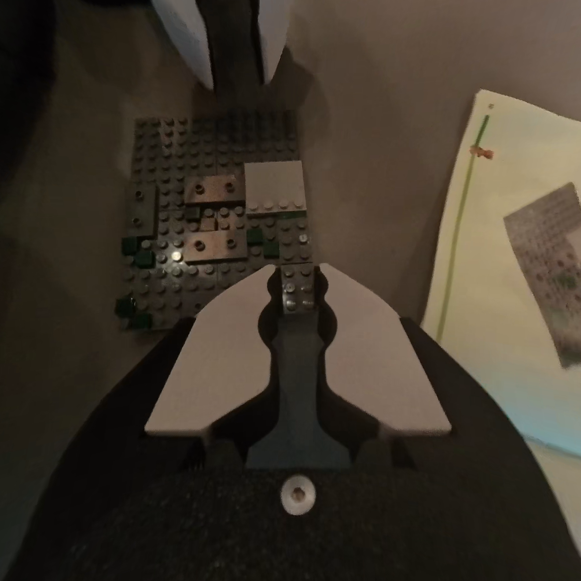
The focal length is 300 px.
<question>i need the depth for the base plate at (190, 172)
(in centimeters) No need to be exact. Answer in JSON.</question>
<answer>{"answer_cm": 17}</answer>
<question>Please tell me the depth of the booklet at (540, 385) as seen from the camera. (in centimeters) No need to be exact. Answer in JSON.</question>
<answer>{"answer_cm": 13}</answer>
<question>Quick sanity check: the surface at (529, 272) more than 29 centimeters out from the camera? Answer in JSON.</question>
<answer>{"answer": false}</answer>
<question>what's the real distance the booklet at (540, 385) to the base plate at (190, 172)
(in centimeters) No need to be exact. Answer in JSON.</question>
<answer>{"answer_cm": 21}</answer>
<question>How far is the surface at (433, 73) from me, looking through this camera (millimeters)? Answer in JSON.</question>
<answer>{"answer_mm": 186}</answer>
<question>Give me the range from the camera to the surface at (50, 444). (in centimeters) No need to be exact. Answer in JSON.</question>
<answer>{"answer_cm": 15}</answer>
